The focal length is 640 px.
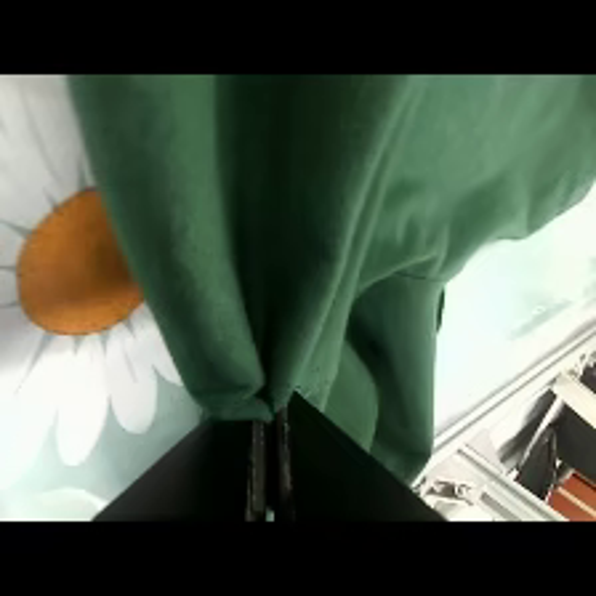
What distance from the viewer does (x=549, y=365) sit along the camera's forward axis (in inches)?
20.03

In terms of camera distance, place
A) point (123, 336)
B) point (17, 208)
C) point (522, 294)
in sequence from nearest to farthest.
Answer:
point (17, 208)
point (123, 336)
point (522, 294)

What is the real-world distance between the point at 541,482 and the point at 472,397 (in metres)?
0.262

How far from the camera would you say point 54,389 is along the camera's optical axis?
0.513ft

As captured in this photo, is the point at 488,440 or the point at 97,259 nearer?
the point at 97,259

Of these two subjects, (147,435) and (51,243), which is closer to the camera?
(51,243)

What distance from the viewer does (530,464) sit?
0.616 meters

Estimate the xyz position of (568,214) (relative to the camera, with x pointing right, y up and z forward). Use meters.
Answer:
(0.162, 0.053, 0.356)

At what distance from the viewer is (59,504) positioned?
18.1 cm

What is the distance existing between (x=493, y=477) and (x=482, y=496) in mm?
15

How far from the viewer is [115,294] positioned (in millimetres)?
154

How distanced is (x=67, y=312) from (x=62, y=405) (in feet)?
0.093

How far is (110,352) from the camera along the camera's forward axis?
162mm

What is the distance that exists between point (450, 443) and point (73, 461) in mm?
286

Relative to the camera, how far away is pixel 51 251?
135mm

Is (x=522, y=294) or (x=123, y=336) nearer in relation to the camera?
(x=123, y=336)

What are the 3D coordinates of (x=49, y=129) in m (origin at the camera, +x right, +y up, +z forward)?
(-0.043, 0.034, 0.121)

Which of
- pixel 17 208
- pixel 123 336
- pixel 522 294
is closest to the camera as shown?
pixel 17 208

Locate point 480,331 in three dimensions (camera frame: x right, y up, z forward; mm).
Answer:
(113, -13, 357)

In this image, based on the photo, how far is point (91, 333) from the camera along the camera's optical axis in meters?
0.154

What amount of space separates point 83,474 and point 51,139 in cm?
10.0

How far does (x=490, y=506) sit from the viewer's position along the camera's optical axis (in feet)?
1.289

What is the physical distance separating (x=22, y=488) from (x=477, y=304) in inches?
9.52
